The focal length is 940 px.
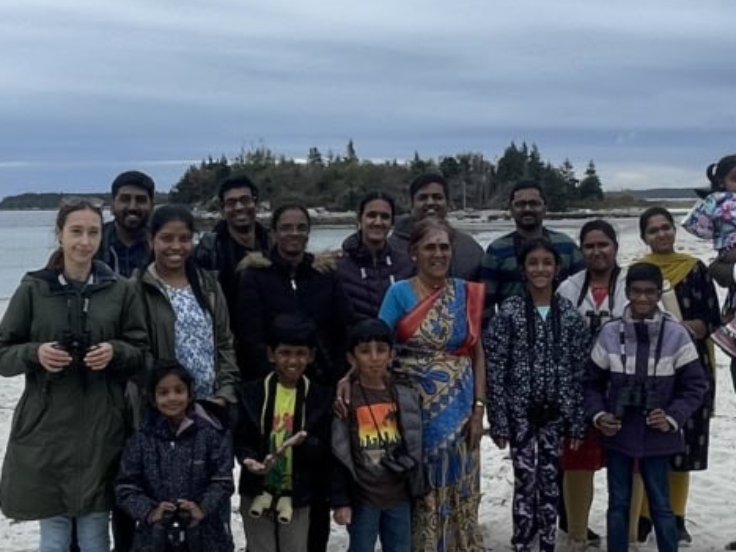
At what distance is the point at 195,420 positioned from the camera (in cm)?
430

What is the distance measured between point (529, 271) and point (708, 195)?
164 centimetres

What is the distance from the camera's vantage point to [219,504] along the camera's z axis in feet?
13.9

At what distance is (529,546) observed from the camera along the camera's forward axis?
202 inches

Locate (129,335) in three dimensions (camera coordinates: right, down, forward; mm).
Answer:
(-1046, 257, 4297)

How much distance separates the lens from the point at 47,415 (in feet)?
14.0

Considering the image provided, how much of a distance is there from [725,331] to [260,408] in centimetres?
261

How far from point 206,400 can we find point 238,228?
1.03m

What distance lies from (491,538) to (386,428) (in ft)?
6.64

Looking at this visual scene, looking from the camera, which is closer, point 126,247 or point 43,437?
point 43,437

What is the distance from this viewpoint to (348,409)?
14.6 ft

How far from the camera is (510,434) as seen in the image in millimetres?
4951

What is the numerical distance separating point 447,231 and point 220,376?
130 cm

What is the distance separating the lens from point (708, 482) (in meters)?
7.14

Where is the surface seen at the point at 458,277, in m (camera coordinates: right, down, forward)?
(0.48, 0.01, 4.88)

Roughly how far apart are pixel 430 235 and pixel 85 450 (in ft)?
5.96

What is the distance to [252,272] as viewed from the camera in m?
4.55

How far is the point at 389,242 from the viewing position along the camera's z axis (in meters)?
5.00

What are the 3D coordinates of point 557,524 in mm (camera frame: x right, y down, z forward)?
(1099, 1419, 5442)
